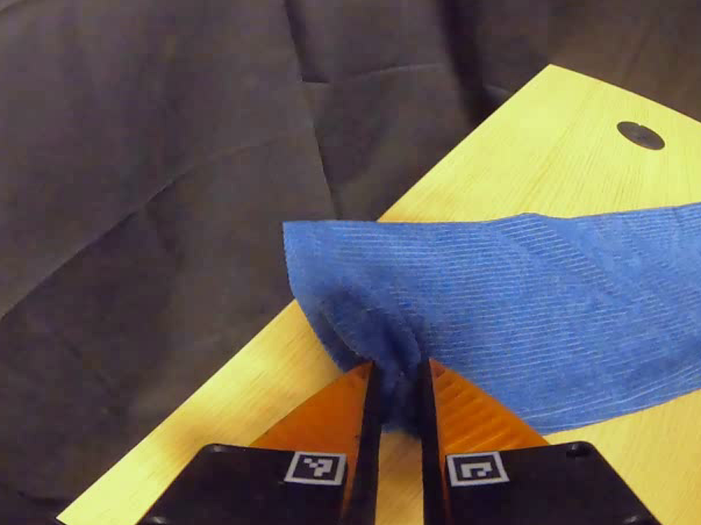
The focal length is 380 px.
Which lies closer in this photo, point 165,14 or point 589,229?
point 589,229

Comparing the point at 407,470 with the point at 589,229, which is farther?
the point at 589,229

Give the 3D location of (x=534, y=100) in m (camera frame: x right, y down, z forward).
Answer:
(0.192, -0.195, 0.324)

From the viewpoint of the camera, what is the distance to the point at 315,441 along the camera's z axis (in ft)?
0.308

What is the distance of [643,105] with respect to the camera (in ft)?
0.988

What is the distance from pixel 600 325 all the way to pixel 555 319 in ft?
0.091

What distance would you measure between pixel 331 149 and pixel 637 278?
48.3 cm

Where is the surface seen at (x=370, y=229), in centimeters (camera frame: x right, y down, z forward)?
(1.2, -2.2, 22.0)

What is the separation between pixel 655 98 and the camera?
29.4 cm

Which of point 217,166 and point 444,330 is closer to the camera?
point 444,330

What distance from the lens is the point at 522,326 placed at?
17.3cm

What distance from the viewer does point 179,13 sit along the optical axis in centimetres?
30.6

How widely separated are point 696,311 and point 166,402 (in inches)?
30.37

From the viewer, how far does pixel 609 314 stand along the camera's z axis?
168 mm

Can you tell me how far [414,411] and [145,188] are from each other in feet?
1.424

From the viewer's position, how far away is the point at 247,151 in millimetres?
479

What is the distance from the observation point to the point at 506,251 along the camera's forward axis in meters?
0.202
